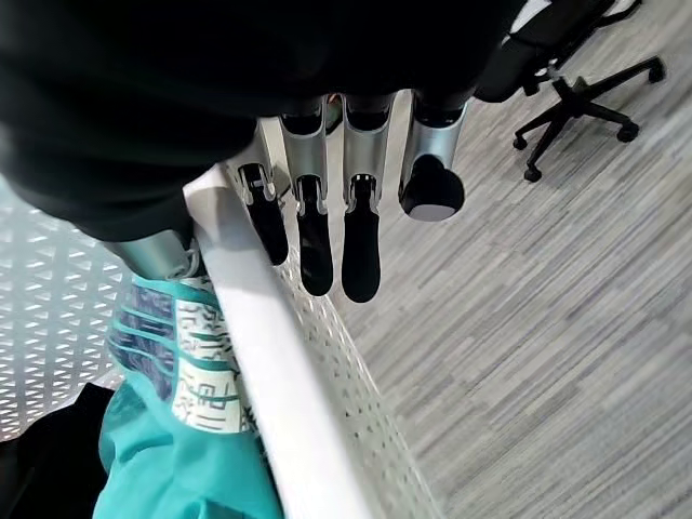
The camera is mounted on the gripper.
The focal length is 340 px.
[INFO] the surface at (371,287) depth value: 14.0 centimeters
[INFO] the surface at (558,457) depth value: 81.3 centimeters
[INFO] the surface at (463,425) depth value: 102.6 centimeters
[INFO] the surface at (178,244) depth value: 9.2 centimeters
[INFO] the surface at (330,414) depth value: 8.3 centimeters
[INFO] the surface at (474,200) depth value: 174.5 centimeters
